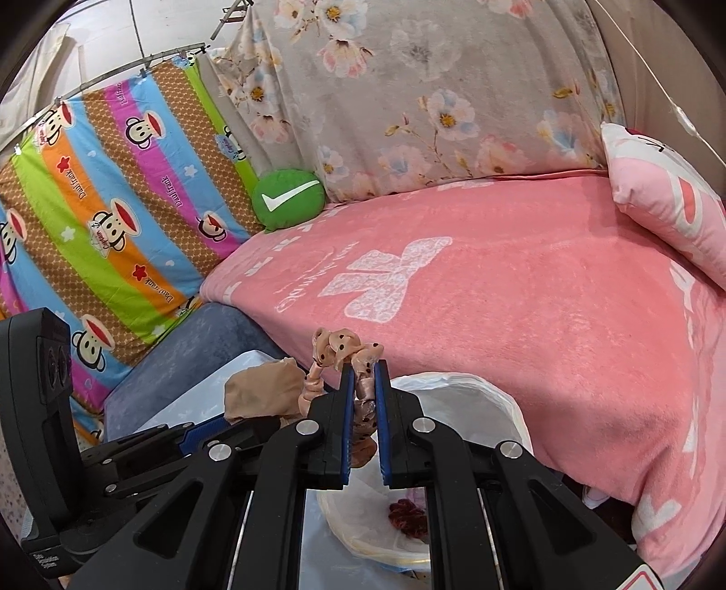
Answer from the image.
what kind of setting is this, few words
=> Indoor room with fabric-covered furniture
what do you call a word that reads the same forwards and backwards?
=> It's called a palindrome.
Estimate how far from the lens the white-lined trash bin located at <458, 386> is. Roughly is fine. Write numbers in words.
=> Thirty-four centimetres.
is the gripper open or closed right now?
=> It's mostly closed, with just a narrow gap between the fingers.
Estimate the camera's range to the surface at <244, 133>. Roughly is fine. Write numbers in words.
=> One hundred eight centimetres.
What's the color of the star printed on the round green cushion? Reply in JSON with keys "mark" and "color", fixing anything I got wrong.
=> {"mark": "check mark, not a star", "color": "white"}
